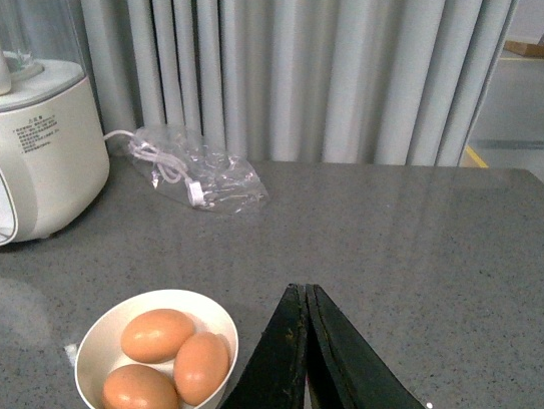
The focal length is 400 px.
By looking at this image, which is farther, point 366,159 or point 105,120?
point 366,159

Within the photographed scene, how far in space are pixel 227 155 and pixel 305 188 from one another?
12.8 centimetres

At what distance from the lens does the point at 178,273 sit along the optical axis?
435 mm

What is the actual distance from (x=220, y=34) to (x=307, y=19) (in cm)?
12.7

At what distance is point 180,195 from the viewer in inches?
22.57

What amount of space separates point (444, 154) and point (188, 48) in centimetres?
46.1

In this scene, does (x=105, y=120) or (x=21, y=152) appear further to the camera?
(x=105, y=120)

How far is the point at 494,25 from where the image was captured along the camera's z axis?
1.826 feet

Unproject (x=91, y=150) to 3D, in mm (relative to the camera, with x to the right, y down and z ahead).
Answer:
(-230, -68, 502)

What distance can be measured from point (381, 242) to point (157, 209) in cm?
30.0

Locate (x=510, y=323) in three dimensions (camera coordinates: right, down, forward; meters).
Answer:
(0.231, 0.115, 0.388)

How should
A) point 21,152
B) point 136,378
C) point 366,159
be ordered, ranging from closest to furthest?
point 136,378 → point 21,152 → point 366,159

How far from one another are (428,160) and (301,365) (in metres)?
0.695

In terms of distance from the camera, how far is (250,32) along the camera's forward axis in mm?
590

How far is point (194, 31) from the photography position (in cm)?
58.4

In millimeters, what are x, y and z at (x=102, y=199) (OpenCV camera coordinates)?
(-242, -6, 563)

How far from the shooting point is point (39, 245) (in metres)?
0.470

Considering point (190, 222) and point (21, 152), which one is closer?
point (21, 152)

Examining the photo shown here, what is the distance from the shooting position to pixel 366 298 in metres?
0.411

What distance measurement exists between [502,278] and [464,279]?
44 millimetres

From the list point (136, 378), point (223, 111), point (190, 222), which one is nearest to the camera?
point (136, 378)

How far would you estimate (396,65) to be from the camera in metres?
0.633

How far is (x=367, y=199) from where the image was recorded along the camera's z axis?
58.7 centimetres
